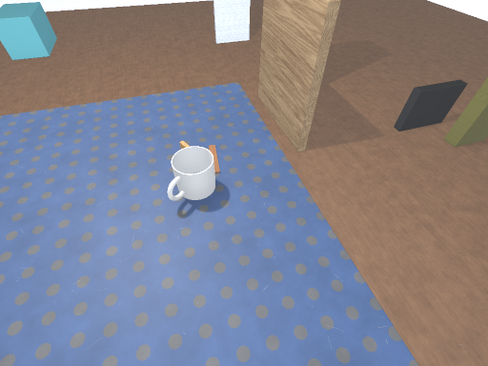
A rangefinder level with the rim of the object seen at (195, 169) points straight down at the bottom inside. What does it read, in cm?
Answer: 8
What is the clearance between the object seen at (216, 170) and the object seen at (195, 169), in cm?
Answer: 1
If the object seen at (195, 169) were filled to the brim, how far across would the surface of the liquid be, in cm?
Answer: 8
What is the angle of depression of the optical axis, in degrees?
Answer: 48
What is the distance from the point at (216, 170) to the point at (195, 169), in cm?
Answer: 5
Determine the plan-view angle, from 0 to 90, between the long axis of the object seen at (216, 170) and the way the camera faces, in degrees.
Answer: 12
